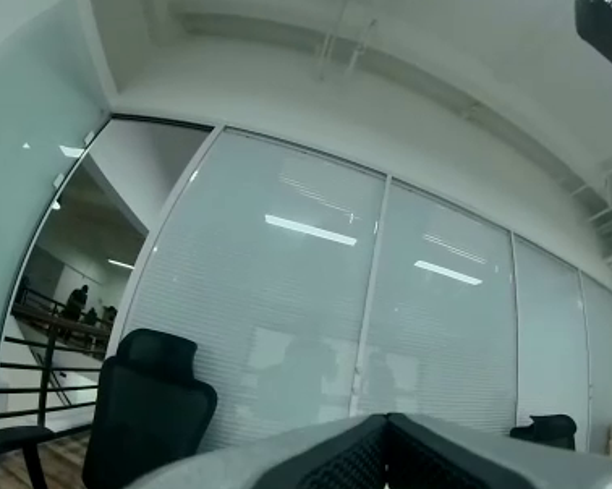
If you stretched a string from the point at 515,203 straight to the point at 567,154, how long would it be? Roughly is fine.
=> Estimated: 3 feet.
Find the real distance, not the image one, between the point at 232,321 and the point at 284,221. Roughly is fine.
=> Around 2 feet, point to point.
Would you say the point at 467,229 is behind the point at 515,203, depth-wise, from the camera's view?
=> Nope.
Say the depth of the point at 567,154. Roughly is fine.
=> Looks like 5 feet.
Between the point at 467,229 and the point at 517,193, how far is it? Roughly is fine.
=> About 3 feet, straight-line.
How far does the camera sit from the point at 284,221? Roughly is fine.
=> Roughly 4 feet.
